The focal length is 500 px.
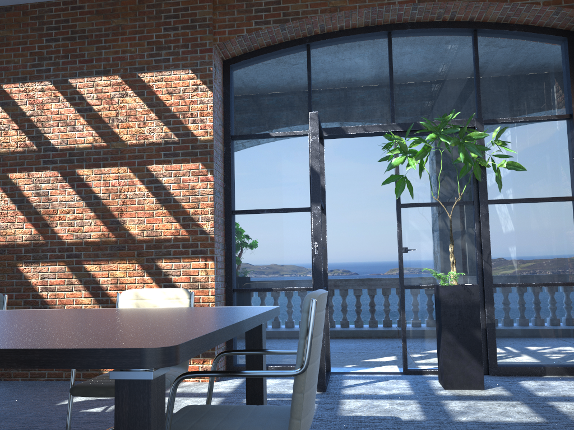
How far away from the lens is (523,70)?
5.05 metres

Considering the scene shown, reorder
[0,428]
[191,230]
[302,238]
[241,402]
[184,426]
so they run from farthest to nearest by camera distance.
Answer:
[302,238]
[191,230]
[241,402]
[0,428]
[184,426]

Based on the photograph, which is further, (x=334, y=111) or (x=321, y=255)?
(x=334, y=111)

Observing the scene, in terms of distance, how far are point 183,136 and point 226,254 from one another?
4.20ft

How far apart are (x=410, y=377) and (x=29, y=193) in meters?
4.28

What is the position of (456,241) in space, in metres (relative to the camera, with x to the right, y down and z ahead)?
(1.71, 0.07, 5.00)

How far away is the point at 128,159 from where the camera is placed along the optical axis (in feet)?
16.6

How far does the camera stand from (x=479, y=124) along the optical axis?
4.98 metres

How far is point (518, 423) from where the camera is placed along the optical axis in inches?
127

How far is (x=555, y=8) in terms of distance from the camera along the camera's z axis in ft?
15.2

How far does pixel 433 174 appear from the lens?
5.09 meters

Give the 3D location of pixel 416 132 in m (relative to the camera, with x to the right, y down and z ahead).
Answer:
(1.23, -0.97, 4.72)

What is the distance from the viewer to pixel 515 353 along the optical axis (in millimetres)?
4832

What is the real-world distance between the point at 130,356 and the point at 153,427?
0.22 metres

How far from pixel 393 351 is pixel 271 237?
2.42 m

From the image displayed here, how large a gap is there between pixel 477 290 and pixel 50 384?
4079 mm

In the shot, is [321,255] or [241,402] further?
[321,255]

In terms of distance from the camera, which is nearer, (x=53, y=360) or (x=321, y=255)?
(x=53, y=360)

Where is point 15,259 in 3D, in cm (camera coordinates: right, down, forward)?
(-280, 26, 513)

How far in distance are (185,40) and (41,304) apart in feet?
10.1

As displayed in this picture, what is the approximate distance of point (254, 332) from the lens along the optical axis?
281 centimetres

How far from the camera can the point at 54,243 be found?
200 inches

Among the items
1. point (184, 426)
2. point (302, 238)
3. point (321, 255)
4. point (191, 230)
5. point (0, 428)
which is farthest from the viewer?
point (302, 238)
